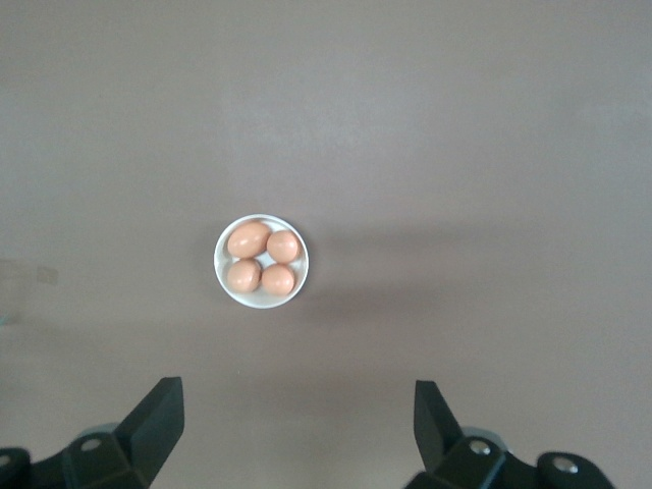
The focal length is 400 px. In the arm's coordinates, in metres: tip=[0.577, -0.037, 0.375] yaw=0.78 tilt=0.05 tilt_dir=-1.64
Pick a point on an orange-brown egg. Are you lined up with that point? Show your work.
Orange-brown egg: pixel (242, 277)
Going straight down, the gripper lands at: (327, 249)
Error right in the picture ≈ -0.105 m
Error up in the picture ≈ -0.027 m
Picture right, in the arm's axes = (cos(yaw), sin(yaw)) = (cos(0.78), sin(0.78)) = (0.711, 0.703)
Picture up, in the arm's axes = (-sin(yaw), cos(yaw)) = (-0.703, 0.711)
Move = error right × picture right + error up × picture up = -0.105 × (0.711, 0.703) + (-0.027) × (-0.703, 0.711) = (-0.056, -0.093) m
Goal = tip + move = (0.577, -0.037) + (-0.056, -0.093) = (0.521, -0.130) m
Distance to move = √((-0.056)² + (-0.093)²) = 0.109 m
Lined up (within 0.02 m)? 0.109 ≥ 0.02, so no
